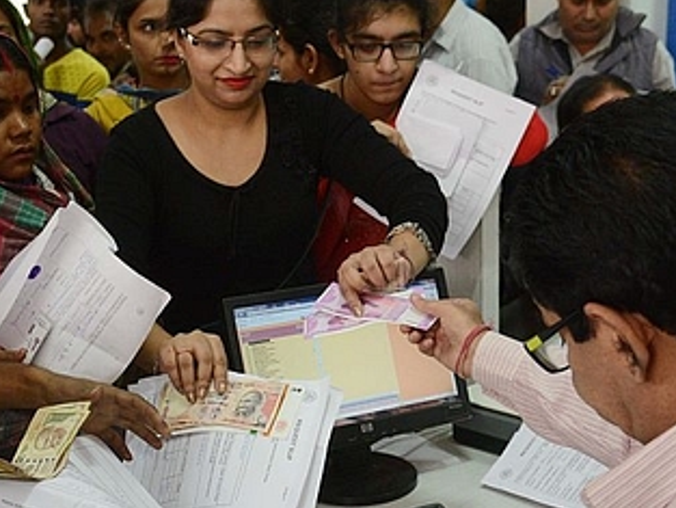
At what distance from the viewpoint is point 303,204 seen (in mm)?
1789

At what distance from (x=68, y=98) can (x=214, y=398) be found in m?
2.30

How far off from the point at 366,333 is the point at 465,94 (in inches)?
25.3

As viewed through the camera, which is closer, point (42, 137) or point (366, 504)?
point (366, 504)

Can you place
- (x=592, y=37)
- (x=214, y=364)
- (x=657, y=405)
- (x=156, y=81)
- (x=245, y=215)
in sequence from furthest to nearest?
(x=592, y=37), (x=156, y=81), (x=245, y=215), (x=214, y=364), (x=657, y=405)

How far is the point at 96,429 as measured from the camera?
1284 mm

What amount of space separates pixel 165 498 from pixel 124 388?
191 millimetres

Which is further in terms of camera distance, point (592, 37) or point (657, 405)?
point (592, 37)

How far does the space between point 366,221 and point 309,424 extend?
667 mm

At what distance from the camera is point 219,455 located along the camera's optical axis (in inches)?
50.8

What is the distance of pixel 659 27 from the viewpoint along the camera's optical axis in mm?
4029

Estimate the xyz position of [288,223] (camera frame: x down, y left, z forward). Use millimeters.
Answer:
(-56, 93, 1766)

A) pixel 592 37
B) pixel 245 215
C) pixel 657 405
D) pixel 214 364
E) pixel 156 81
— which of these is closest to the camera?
pixel 657 405

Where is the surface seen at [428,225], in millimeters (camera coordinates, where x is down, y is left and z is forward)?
(-49, -159, 1698)

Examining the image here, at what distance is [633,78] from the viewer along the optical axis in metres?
3.55

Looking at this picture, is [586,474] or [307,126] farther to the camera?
[307,126]

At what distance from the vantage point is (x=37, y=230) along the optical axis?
1794mm

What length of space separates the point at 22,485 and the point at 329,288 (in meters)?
0.59

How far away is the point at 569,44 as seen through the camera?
11.8ft

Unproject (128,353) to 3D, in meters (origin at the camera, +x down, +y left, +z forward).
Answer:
(0.15, 0.31, 1.39)

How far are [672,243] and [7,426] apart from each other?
1001mm

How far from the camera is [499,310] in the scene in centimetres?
214

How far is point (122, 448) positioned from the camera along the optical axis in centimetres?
131
